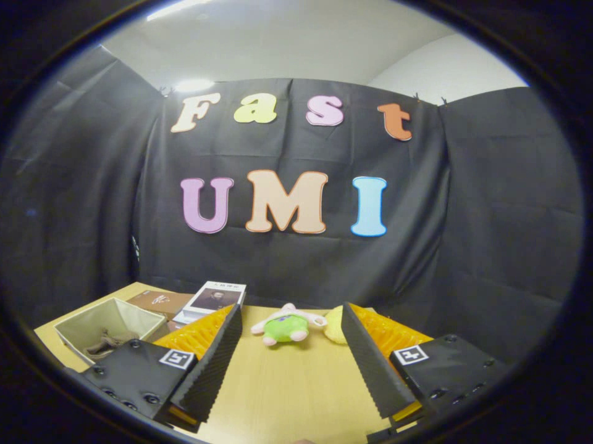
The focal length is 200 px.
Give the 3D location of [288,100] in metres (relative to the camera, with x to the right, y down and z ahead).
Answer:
(-0.038, -0.744, 0.891)

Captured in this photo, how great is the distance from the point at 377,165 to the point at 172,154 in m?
1.08

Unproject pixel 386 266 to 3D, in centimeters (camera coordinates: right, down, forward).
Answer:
(42.6, 23.5, 87.1)

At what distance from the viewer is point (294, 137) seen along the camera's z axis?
0.91 metres

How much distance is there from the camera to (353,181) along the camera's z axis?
0.91 meters

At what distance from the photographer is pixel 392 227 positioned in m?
0.90

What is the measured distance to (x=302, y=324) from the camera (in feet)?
1.64

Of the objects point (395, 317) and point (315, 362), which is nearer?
point (315, 362)

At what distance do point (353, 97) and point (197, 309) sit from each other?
1.31 m

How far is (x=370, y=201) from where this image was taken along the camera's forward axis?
907 mm

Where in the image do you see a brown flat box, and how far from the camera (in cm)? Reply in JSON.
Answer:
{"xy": [160, 302], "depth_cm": 52.7}

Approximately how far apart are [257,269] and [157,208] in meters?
0.67

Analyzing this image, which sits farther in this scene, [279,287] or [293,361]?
[279,287]

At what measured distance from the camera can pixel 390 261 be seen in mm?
870

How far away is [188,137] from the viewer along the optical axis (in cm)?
90.1

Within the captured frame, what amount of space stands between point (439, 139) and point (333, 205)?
80.6cm

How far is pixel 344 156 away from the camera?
0.91 metres
